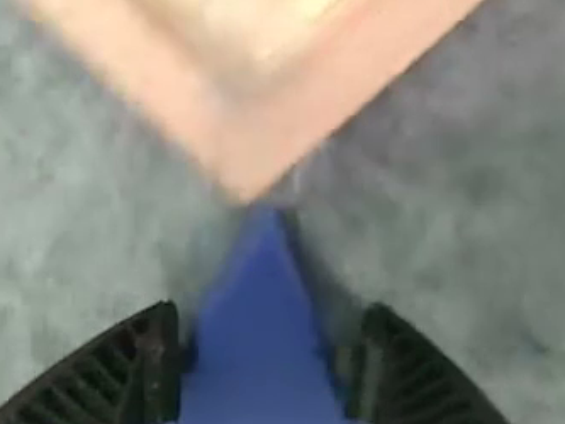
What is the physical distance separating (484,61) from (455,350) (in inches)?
1.87

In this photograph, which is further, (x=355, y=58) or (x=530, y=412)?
(x=530, y=412)

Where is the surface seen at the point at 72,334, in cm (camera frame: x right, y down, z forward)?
(-3.5, 2.0, 12.5)

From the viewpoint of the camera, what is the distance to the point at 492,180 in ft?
0.394

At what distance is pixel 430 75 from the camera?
114mm

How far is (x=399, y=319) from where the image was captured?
123 millimetres

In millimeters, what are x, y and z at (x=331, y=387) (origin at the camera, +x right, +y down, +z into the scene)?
(8, 27, 121)

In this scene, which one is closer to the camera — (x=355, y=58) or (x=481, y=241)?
(x=355, y=58)

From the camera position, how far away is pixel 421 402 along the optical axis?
10.6 cm

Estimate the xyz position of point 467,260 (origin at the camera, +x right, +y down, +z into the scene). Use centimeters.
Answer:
(2.9, 0.8, 12.5)

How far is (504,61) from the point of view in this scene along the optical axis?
0.372ft

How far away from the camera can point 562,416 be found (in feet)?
0.447

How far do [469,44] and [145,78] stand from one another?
46 mm

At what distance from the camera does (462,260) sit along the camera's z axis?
125mm

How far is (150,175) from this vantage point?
116 mm

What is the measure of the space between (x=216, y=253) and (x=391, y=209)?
28 mm

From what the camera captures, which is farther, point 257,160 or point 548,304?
point 548,304

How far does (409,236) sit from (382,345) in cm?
1.8

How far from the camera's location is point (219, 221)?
0.391 ft

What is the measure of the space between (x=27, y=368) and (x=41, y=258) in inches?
0.82
